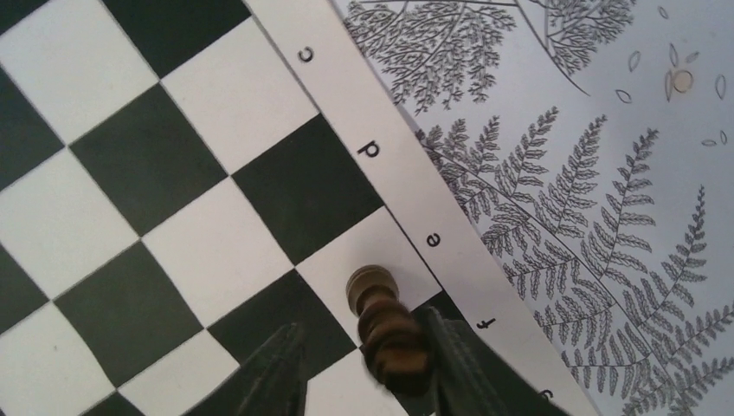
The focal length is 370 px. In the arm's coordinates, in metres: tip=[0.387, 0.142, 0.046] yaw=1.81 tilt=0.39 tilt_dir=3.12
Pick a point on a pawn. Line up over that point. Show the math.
Pawn: pixel (395, 346)
Where the gripper would land: (376, 343)
Gap right in the image ≈ 0.002 m
Gap up in the image ≈ 0.006 m
Image right, in the arm's axes = (cos(yaw), sin(yaw)) = (cos(1.81), sin(1.81)) = (-0.237, 0.972)
Image up, in the arm's axes = (-sin(yaw), cos(yaw)) = (-0.972, -0.237)
Move = gap right × image right + gap up × image up = 0.002 × (-0.237, 0.972) + 0.006 × (-0.972, -0.237) = (-0.006, 0.001) m
Target = tip + move = (0.387, 0.142) + (-0.006, 0.001) = (0.381, 0.143) m
Distance to move = √((-0.006)² + 0.001²) = 0.006 m
Lined up already (within 0.02 m)? 0.006 < 0.02, so yes
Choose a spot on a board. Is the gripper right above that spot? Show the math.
Board: pixel (209, 184)
Where the gripper would land: (376, 343)
Gap right in the image ≈ -0.052 m
Gap up in the image ≈ 0.041 m
Image right, in the arm's axes = (cos(yaw), sin(yaw)) = (cos(1.81), sin(1.81)) = (-0.237, 0.972)
Image up, in the arm's axes = (-sin(yaw), cos(yaw)) = (-0.972, -0.237)
Move = gap right × image right + gap up × image up = -0.052 × (-0.237, 0.972) + 0.041 × (-0.972, -0.237) = (-0.028, -0.060) m
Target = tip + move = (0.387, 0.142) + (-0.028, -0.060) = (0.359, 0.082) m
Distance to move = √((-0.028)² + (-0.060)²) = 0.066 m
Lined up (within 0.02 m)? 0.066 ≥ 0.02, so no
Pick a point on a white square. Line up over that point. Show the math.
White square: pixel (72, 61)
Where the gripper would land: (376, 343)
Gap right in the image ≈ -0.094 m
Gap up in the image ≈ 0.080 m
Image right, in the arm's axes = (cos(yaw), sin(yaw)) = (cos(1.81), sin(1.81)) = (-0.237, 0.972)
Image up, in the arm's axes = (-sin(yaw), cos(yaw)) = (-0.972, -0.237)
Move = gap right × image right + gap up × image up = -0.094 × (-0.237, 0.972) + 0.080 × (-0.972, -0.237) = (-0.055, -0.110) m
Target = tip + move = (0.387, 0.142) + (-0.055, -0.110) = (0.332, 0.032) m
Distance to move = √((-0.055)² + (-0.110)²) = 0.123 m
Lined up already (within 0.02 m)? 0.123 ≥ 0.02, so no
